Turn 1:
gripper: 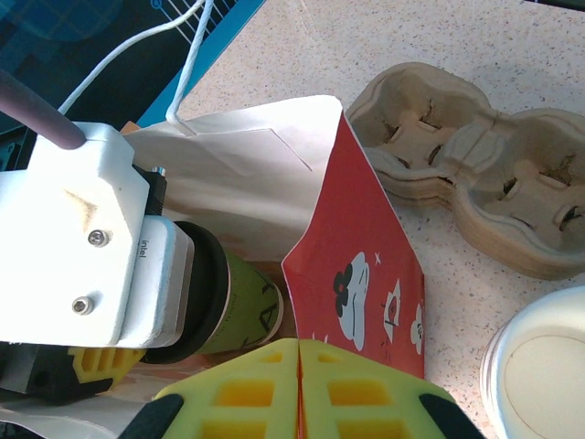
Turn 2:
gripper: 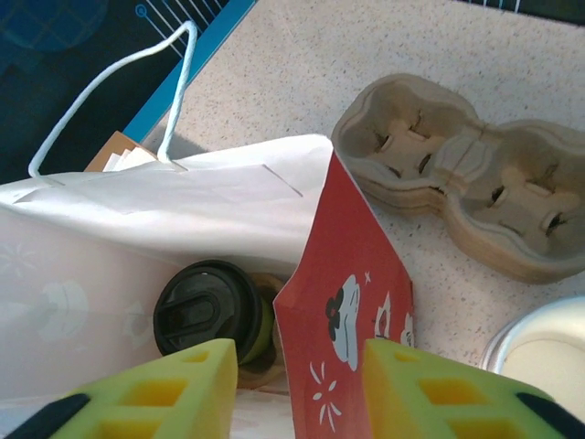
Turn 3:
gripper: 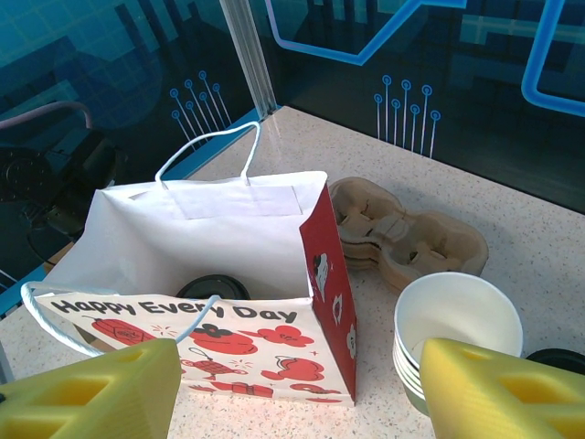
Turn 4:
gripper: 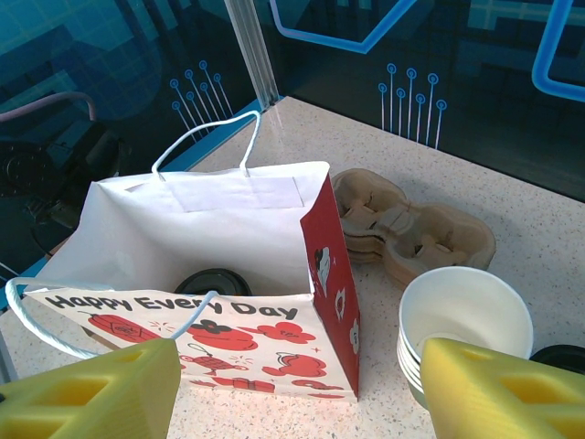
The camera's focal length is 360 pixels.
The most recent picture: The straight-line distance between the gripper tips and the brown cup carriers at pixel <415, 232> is 14.4 inches.
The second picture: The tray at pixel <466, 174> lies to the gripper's right.
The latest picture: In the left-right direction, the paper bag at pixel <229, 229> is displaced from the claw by 2.6 inches left.
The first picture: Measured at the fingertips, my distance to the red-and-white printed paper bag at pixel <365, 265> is 2.7 inches.
